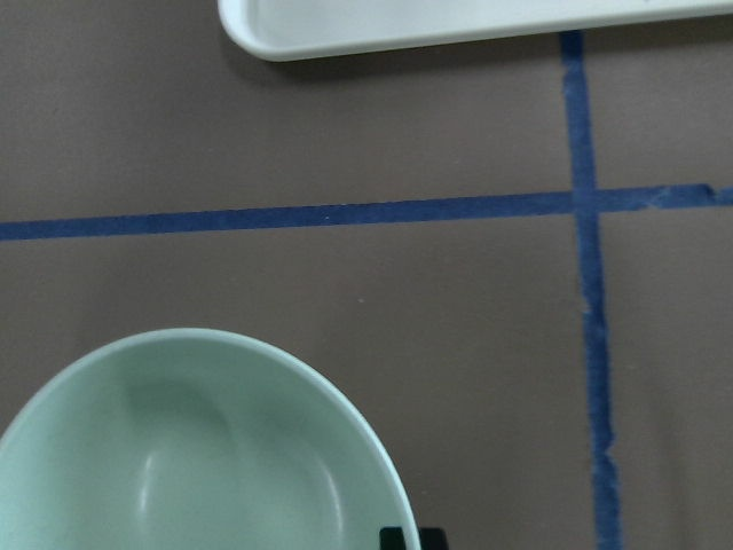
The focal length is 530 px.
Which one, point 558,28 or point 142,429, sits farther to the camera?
point 558,28

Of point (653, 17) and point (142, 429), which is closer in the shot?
point (142, 429)

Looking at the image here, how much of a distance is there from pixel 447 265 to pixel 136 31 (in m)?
0.21

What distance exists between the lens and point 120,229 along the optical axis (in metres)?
0.27

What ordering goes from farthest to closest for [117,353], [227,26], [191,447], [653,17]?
[227,26] → [653,17] → [191,447] → [117,353]

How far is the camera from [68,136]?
281mm

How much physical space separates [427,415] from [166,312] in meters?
0.13

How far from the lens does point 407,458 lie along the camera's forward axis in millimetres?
225

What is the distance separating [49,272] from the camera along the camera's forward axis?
0.27 metres

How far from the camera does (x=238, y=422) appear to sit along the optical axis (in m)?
0.20

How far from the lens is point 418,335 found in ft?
0.76

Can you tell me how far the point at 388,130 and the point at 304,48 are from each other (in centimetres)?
5.4

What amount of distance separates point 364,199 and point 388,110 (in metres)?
0.04

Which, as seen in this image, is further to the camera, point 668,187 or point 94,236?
point 94,236

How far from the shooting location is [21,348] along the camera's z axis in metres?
0.27

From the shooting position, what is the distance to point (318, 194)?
0.25 metres

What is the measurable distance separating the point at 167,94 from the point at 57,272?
0.11 m

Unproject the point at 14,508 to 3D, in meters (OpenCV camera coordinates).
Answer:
(-0.118, 0.079, 0.176)

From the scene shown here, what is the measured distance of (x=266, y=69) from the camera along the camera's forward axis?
263mm

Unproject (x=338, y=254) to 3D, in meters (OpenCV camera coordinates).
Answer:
(-0.014, -0.008, 0.243)

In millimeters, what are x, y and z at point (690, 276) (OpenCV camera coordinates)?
(129, 1, 212)

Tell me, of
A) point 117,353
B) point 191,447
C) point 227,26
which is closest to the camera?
point 117,353

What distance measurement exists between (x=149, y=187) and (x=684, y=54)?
25.4cm
